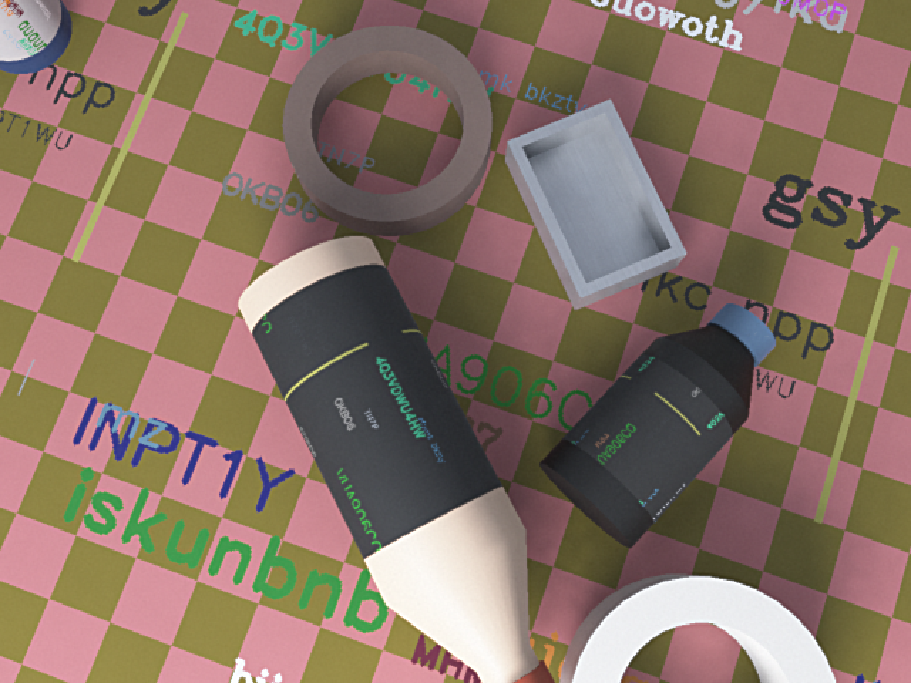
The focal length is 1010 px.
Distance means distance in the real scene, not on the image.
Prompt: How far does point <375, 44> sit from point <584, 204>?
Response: 133 millimeters.

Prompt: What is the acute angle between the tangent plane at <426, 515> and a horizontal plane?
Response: 2 deg.

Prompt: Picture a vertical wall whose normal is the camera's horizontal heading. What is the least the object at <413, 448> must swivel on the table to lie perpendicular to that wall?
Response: 26 deg.

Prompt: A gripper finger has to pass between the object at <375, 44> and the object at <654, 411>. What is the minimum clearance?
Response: 117 millimeters.

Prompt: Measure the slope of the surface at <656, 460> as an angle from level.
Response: 17 deg.

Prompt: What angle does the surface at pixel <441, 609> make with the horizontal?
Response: 38 deg.

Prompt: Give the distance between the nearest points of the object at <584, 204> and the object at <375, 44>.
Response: 8 millimeters.

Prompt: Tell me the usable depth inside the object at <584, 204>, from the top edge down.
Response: 20 millimeters.

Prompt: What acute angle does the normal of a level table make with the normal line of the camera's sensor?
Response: 12 deg.

